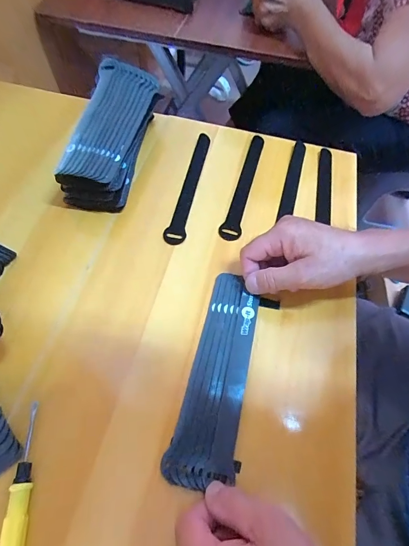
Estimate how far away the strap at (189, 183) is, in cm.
43.1
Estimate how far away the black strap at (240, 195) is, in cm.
43.7
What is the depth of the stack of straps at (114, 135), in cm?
41.9
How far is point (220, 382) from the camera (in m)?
0.298
